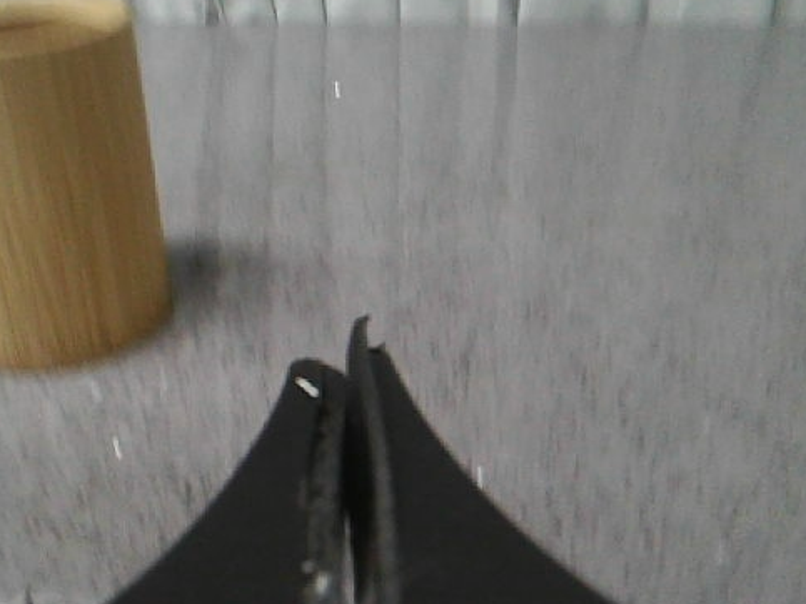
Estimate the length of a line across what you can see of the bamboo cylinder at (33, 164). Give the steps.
True span ≈ 14.1 cm
Edge pixels: (4, 1), (69, 362)
Span in pixels = √((69 − 4)² + (362 − 1)²) = 367 px
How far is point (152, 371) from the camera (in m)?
0.31
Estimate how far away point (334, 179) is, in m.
0.46
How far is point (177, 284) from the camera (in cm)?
36.2
